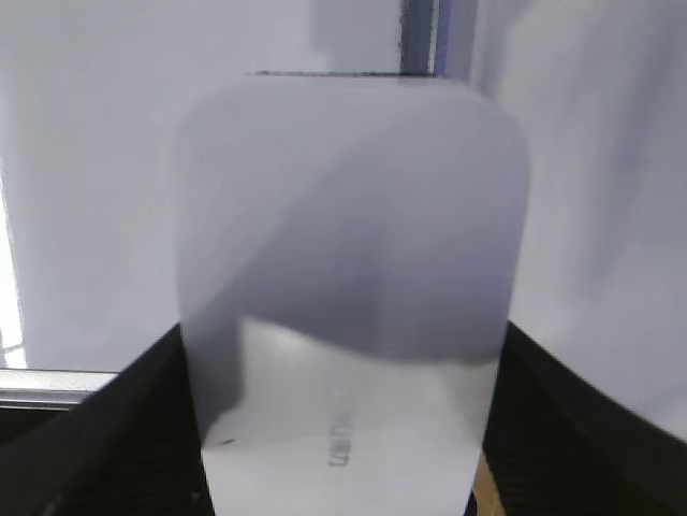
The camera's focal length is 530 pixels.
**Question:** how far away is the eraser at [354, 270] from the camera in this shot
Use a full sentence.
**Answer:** Seen from the camera, the eraser at [354, 270] lies at a depth of 9.4 cm.

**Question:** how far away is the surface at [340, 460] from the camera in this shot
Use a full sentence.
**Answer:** Seen from the camera, the surface at [340, 460] lies at a depth of 11.0 cm.

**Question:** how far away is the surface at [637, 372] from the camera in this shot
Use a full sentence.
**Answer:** Seen from the camera, the surface at [637, 372] lies at a depth of 26.1 cm.

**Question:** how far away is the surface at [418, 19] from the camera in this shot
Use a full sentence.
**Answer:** Seen from the camera, the surface at [418, 19] lies at a depth of 20.3 cm.

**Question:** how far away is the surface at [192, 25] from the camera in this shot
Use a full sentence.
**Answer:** Seen from the camera, the surface at [192, 25] lies at a depth of 20.5 cm.

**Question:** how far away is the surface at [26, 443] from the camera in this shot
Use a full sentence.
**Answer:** Seen from the camera, the surface at [26, 443] lies at a depth of 7.3 cm.

